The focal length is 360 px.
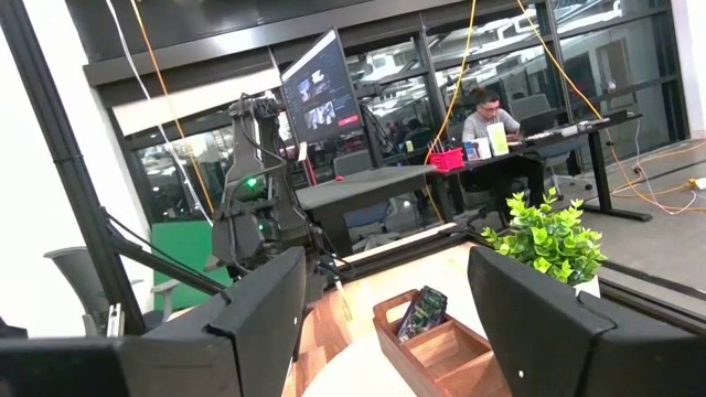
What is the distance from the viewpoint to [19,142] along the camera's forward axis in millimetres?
2154

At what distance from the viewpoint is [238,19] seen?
3193mm

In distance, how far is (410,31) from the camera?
3508 mm

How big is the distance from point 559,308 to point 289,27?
3620 mm

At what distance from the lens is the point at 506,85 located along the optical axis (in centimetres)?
378.5

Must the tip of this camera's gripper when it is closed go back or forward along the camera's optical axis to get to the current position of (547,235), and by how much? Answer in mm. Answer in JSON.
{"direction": "forward", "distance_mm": 251}

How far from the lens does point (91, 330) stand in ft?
5.949

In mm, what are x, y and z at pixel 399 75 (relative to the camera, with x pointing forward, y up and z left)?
(3578, 1225, -379)

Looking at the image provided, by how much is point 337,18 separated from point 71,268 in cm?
281.2

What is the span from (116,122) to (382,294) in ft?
11.548

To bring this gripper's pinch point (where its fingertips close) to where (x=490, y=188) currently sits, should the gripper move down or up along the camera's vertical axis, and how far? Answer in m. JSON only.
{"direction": "up", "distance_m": 0.102}

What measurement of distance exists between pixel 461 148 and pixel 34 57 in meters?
2.228

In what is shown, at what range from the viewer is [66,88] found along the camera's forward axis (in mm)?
2748

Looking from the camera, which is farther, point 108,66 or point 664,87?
point 664,87

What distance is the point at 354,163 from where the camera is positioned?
3407mm

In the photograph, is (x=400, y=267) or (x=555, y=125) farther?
(x=555, y=125)

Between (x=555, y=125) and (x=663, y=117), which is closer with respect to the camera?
(x=555, y=125)

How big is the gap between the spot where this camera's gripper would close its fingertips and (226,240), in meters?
0.377

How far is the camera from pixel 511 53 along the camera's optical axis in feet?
12.372

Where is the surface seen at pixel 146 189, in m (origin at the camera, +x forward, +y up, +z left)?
(3.380, 0.090, 2.039)

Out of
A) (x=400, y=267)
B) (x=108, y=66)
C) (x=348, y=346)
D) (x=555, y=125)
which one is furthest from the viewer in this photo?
(x=108, y=66)

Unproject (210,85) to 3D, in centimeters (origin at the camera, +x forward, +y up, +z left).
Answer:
(328.4, 103.8, 139.0)

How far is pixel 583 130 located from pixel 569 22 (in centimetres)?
209.1

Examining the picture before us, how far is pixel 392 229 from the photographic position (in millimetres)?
3514

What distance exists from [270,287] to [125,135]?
12.718ft

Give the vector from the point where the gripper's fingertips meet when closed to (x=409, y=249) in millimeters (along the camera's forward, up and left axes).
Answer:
(725, -100, -101)

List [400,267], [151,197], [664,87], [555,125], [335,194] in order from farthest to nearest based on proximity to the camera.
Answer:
[664,87]
[151,197]
[555,125]
[335,194]
[400,267]
